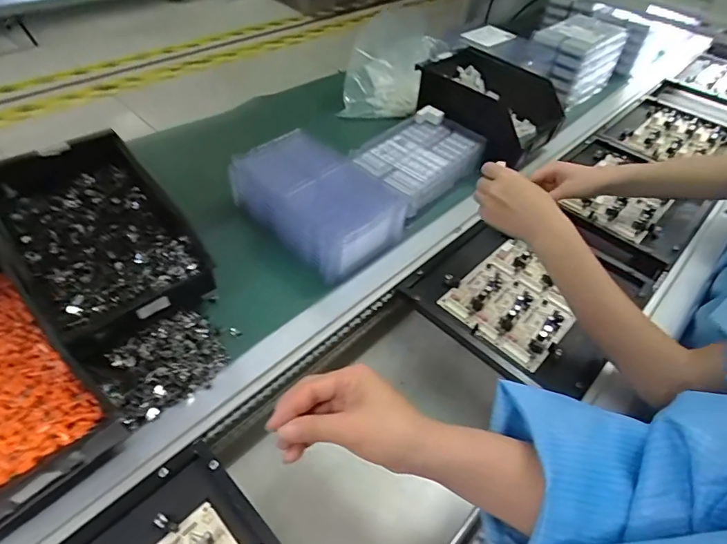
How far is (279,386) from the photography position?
0.457 meters

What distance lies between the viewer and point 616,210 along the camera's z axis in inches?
25.19

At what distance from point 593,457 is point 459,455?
96 mm

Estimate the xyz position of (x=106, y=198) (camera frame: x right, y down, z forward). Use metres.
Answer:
(-0.302, -0.087, 0.508)

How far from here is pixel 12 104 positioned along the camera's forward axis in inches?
72.07

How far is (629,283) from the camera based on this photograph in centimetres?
56.2

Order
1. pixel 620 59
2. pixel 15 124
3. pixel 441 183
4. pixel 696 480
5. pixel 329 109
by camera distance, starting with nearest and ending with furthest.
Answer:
pixel 696 480, pixel 441 183, pixel 329 109, pixel 620 59, pixel 15 124

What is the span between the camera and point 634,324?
0.432m

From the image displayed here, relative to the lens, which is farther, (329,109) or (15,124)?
(15,124)

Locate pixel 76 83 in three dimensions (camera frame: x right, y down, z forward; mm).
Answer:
(-1352, -886, 2034)

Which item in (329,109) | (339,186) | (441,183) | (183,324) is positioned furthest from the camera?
(329,109)

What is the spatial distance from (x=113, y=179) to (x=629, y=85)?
37.47 inches

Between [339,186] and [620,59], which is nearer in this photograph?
[339,186]

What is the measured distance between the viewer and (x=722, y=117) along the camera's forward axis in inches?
35.17

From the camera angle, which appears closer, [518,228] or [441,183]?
[518,228]

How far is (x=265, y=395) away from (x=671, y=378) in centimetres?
40.1

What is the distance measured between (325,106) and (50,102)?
5.582 ft

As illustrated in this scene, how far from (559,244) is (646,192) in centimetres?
23.4

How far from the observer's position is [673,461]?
29.2 centimetres

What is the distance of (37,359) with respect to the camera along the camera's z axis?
1.235 ft

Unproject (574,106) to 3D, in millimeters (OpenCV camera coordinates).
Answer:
(413, -324, 845)

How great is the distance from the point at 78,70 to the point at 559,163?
7.666ft

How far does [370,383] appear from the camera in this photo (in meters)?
0.340
